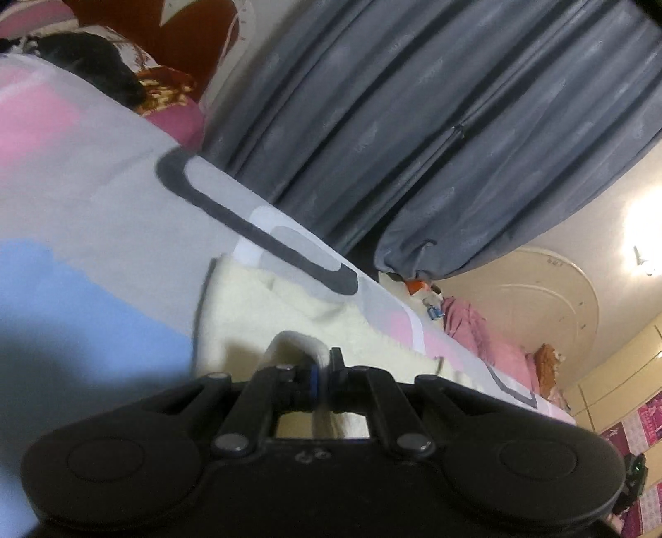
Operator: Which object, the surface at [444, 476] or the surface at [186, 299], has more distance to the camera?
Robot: The surface at [186, 299]
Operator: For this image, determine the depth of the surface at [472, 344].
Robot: Roughly 128 cm
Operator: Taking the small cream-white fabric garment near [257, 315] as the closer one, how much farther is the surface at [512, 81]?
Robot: Roughly 55 cm
